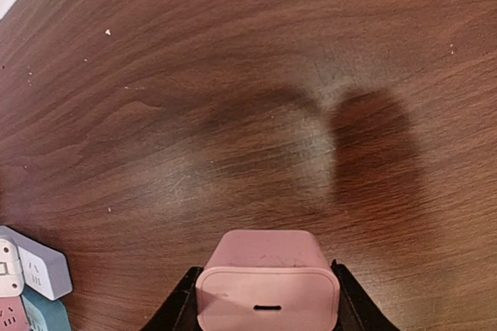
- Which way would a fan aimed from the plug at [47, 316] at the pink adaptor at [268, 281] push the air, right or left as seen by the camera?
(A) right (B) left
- (A) right
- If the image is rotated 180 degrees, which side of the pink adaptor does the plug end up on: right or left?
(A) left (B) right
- (B) right
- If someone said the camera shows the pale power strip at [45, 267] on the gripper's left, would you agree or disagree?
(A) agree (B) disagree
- (A) agree
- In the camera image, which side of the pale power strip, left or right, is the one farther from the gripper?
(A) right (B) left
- (B) left
